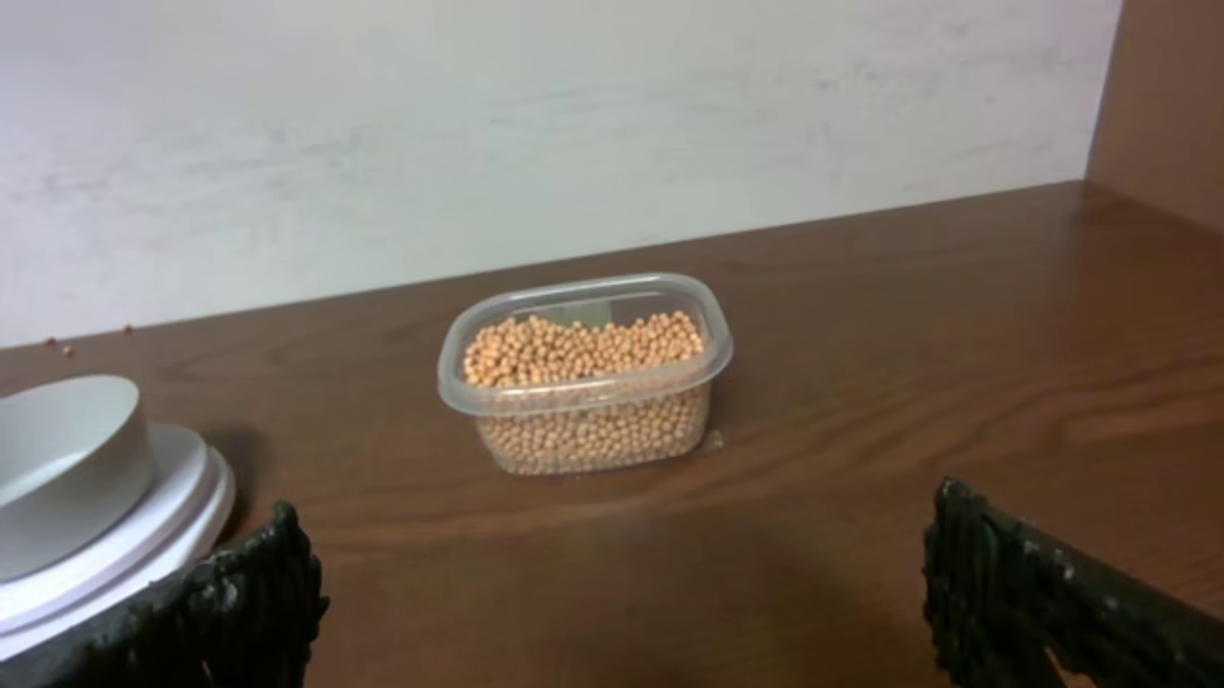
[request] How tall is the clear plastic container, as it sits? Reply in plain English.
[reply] It's 71 mm tall.
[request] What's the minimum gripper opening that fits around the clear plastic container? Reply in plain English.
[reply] Approximately 147 mm.
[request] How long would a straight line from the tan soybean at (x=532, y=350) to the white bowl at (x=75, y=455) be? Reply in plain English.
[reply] It comes to 272 mm.
